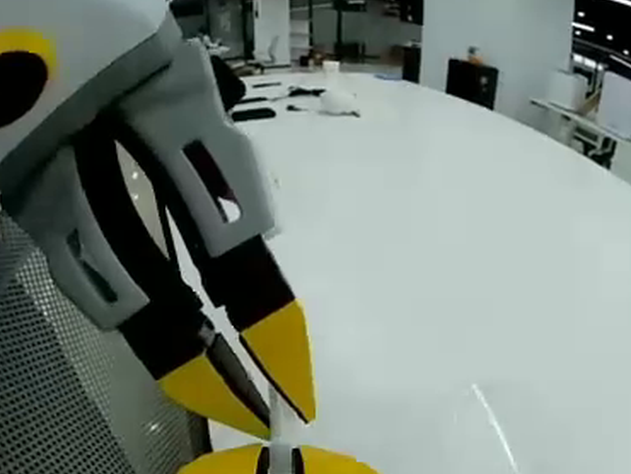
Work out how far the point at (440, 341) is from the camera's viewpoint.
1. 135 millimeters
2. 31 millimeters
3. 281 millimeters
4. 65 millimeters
3
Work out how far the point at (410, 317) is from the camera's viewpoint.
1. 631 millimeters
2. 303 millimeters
2
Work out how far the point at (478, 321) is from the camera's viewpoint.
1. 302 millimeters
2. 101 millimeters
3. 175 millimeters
1
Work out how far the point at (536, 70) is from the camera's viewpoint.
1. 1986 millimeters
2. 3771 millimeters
1
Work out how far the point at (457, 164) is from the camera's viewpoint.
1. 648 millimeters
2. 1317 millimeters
1
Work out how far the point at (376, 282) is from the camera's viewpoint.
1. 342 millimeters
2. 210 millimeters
1
